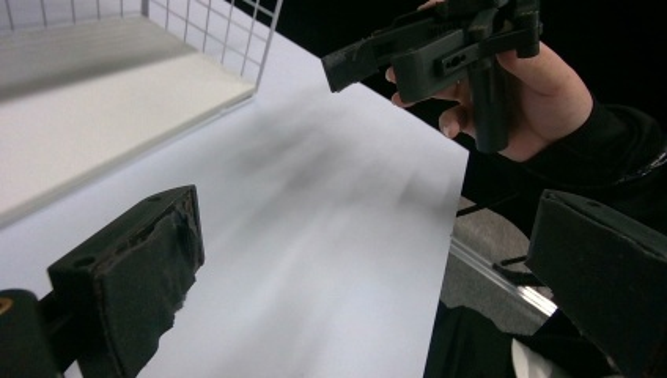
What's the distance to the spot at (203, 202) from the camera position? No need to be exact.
25 cm
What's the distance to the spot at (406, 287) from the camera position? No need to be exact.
27 cm
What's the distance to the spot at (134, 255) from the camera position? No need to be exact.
6 cm
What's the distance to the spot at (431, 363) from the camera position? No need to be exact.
29 cm
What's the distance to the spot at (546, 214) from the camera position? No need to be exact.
8 cm
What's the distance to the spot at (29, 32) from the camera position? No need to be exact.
28 cm
